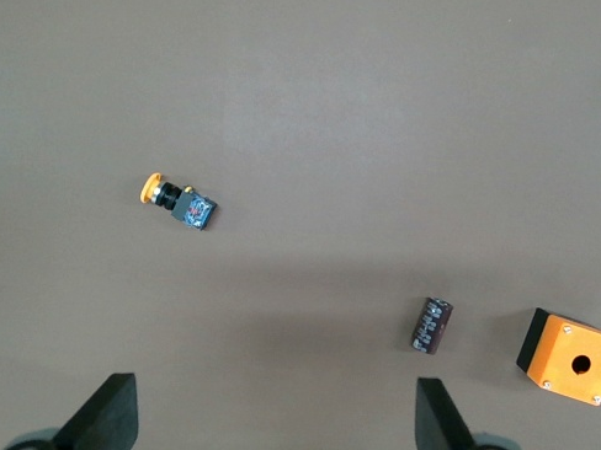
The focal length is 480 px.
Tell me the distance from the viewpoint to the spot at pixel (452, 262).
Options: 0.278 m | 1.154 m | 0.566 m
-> 0.566 m
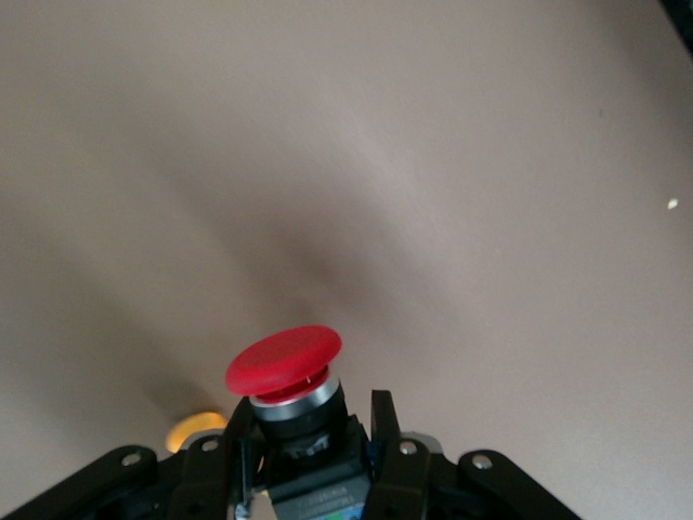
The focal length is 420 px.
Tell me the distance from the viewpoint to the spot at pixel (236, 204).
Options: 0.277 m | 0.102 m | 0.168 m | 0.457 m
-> 0.277 m
